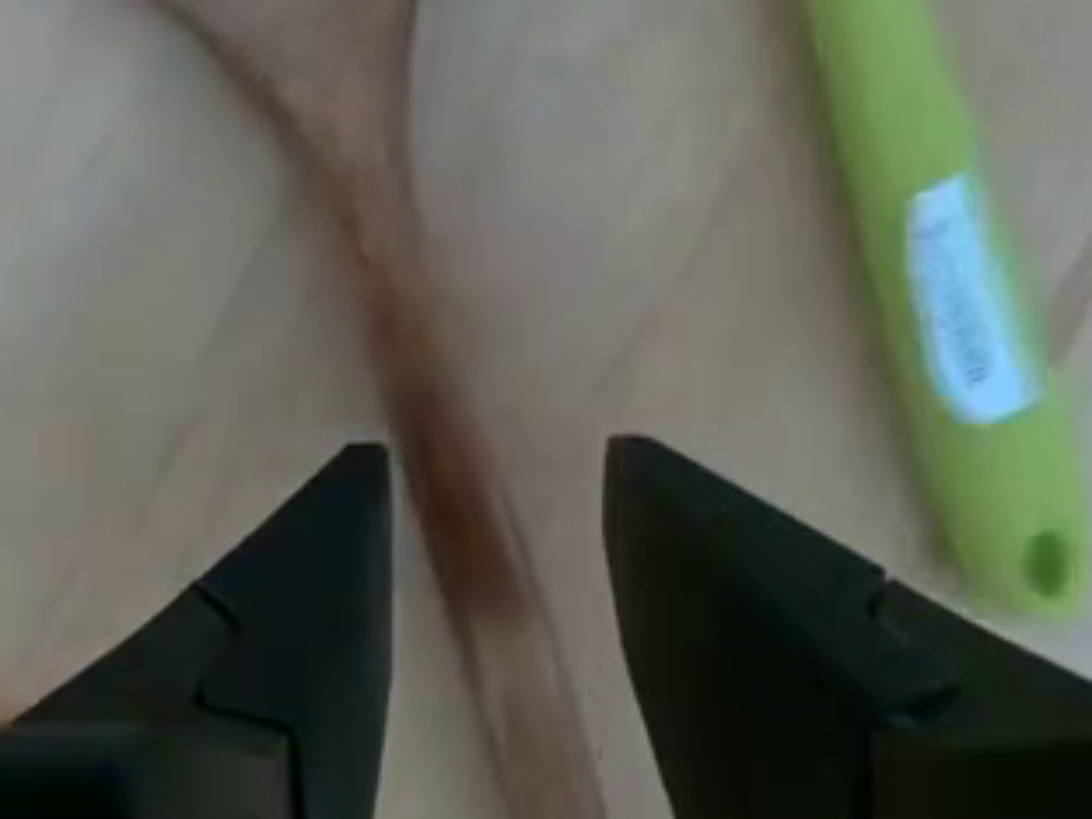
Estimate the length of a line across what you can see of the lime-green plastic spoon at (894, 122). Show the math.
True span: about 1.6 cm
Edge pixels: (834, 142), (964, 99)
Span in the image = sqrt((964 - 834)^2 + (142 - 99)^2) = 137 px
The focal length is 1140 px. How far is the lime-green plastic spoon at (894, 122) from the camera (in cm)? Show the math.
Distance = focal length * true span / span in the image = 1140 * 1.6 / 137 = 13.3 cm
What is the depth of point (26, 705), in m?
0.135
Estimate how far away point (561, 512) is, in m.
0.143
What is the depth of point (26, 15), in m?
0.131
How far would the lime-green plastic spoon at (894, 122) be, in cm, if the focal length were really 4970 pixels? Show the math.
Distance = focal length * true span / span in the image = 4970 * 1.6 / 137 = 58.0 cm
